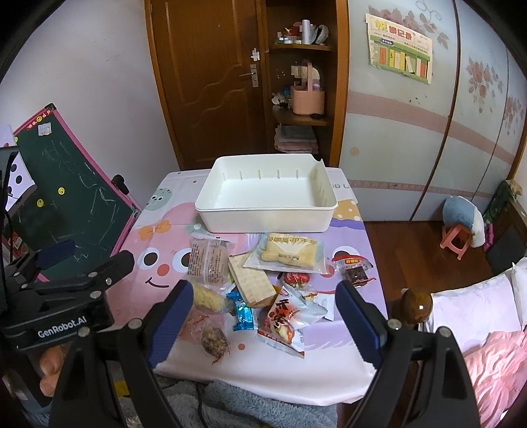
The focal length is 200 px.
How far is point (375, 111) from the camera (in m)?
0.774
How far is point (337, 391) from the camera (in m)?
0.227
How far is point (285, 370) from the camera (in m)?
0.264
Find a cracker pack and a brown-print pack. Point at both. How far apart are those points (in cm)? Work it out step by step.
Cracker pack: pixel (250, 280), depth: about 34.7 cm
Brown-print pack: pixel (209, 260), depth: about 37.1 cm
Difference across the image: about 8.6 cm
Depth difference = 37.1 - 34.7 = 2.4 cm
Straight-line distance = sqrt(difference across the image^2 + depth difference^2) = sqrt(8.6^2 + 2.4^2) = 8.9 cm
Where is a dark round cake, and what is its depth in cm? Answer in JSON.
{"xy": [214, 339], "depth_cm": 28.3}
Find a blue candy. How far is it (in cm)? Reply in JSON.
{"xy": [242, 311], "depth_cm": 31.6}
